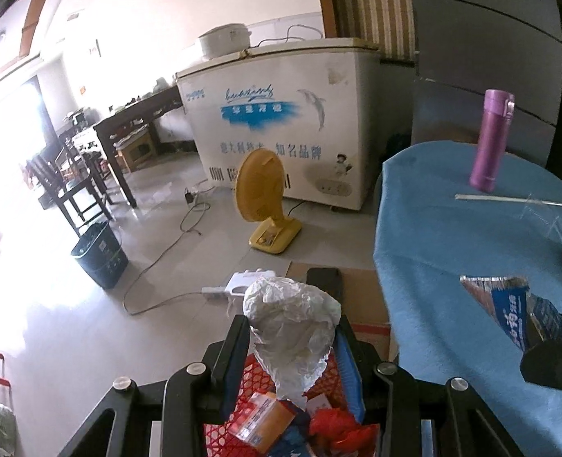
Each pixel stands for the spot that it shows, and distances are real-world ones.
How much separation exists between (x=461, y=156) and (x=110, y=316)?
1578 mm

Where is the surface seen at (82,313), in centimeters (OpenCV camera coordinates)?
(-117.1, 44.8, 105.5)

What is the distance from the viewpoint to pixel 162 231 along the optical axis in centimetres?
145.8

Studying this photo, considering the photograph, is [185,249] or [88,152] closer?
[185,249]

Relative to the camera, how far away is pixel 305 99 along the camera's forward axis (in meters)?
0.978

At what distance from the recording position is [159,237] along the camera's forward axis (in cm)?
141.2

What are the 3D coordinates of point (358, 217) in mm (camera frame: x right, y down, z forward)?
(395, -59, 1233)

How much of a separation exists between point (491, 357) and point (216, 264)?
3.684 feet

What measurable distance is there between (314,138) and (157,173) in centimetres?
178.2

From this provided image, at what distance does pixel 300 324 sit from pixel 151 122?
3147 mm

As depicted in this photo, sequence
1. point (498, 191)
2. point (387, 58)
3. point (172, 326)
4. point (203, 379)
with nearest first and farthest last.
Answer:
1. point (203, 379)
2. point (498, 191)
3. point (172, 326)
4. point (387, 58)

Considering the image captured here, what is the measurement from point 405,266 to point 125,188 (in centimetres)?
201.7

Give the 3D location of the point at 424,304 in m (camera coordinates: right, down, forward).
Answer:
(0.164, 0.083, 0.242)

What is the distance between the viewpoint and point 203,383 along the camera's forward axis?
0.208 ft

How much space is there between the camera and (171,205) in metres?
1.669

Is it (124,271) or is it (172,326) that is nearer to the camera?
(172,326)

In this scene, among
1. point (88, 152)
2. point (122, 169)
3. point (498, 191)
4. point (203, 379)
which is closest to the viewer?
point (203, 379)

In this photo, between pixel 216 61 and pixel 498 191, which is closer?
pixel 498 191

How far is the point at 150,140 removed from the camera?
2640mm

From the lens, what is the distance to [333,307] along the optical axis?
4.04 inches

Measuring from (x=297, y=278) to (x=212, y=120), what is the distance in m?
1.148

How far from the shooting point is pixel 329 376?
294mm

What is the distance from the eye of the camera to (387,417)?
4.8cm
